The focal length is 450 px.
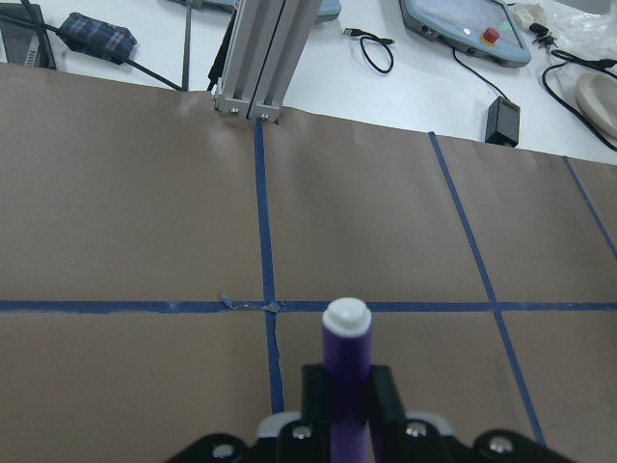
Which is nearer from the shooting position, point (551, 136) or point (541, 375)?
point (541, 375)

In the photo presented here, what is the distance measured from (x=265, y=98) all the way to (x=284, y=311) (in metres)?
0.217

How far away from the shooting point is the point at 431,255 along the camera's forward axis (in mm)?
475

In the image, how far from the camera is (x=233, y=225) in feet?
1.341

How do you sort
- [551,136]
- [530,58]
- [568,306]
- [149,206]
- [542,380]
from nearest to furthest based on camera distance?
[149,206] < [542,380] < [568,306] < [551,136] < [530,58]

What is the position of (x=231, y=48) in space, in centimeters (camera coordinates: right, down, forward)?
(-7.2, -16.9, 40.8)

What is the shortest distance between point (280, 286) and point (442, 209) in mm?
230

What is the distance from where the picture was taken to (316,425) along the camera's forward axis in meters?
0.116

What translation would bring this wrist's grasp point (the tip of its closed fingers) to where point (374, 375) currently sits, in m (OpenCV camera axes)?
(0.008, -0.011, -0.015)

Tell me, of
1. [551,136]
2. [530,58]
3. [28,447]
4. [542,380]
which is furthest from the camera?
[530,58]

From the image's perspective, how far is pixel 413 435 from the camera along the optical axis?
112 mm

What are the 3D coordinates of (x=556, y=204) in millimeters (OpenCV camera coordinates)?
(329, -39, 598)

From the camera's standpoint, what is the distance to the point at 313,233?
1.427ft

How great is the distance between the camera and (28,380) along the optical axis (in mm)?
294

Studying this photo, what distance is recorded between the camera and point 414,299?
0.437 meters

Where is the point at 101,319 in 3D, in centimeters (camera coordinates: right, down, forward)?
(-15.4, 6.4, 32.9)

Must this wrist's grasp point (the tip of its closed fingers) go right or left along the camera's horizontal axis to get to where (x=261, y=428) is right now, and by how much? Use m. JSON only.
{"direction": "left", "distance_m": 0.026}

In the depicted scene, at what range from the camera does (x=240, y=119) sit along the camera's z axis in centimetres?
47.4

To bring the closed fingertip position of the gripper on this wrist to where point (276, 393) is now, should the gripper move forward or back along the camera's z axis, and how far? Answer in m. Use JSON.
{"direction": "forward", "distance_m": 0.185}

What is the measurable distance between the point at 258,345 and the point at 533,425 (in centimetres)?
26.6

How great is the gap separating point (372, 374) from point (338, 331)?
0.020m

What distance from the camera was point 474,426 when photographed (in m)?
0.389

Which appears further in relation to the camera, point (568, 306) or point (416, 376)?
point (568, 306)

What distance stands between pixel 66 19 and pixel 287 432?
1.936 ft

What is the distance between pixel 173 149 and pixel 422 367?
30.8 cm

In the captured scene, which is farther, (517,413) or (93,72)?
(93,72)

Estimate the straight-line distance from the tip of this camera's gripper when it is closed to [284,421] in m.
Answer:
0.043
